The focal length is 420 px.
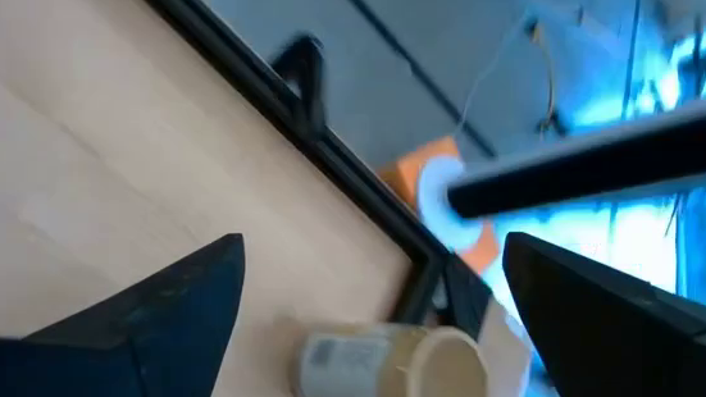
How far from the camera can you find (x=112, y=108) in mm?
240

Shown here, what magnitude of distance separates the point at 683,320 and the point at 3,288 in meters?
0.254

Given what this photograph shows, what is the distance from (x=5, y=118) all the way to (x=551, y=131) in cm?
265.1

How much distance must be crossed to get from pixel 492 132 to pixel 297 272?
2.012 m

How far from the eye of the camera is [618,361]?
74 mm

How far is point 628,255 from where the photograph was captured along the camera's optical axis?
105.20 inches

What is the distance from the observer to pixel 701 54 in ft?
12.038

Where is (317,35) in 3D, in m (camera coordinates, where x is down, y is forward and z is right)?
(-0.610, 1.545, -0.135)

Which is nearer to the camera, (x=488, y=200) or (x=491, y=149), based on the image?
(x=488, y=200)

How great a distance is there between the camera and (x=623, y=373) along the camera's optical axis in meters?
0.073

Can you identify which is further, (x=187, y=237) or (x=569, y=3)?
(x=569, y=3)

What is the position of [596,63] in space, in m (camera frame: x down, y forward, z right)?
(-0.982, 3.079, 1.764)

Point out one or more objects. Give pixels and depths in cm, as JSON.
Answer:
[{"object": "tan-lidded jar", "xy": [394, 365], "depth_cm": 20.7}]

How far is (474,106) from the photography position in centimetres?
206.8

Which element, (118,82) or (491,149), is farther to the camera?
(491,149)

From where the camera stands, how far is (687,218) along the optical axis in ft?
9.666

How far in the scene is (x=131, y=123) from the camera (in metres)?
0.245

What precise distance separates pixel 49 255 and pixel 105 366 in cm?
19.8
